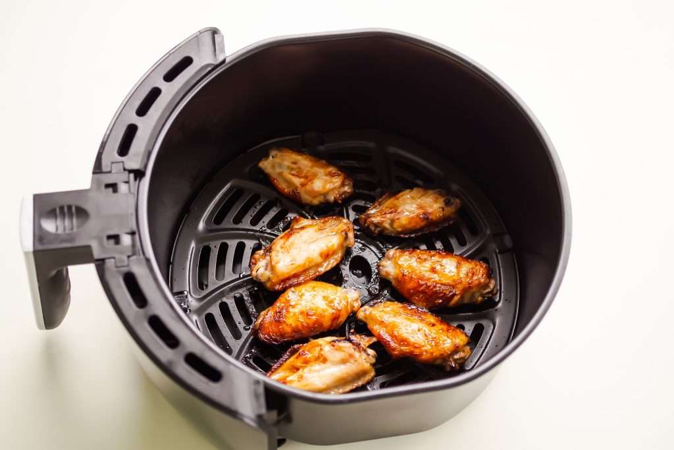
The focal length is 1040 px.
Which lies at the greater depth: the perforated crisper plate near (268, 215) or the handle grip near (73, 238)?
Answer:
The perforated crisper plate sits farther back.
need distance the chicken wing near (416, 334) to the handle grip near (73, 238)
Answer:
About 20.1 centimetres apart.
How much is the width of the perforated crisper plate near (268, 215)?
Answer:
Close to 21.1 centimetres.
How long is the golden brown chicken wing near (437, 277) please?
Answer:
7.1 centimetres end to end.
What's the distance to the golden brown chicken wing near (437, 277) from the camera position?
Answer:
Maybe 62.4 centimetres.
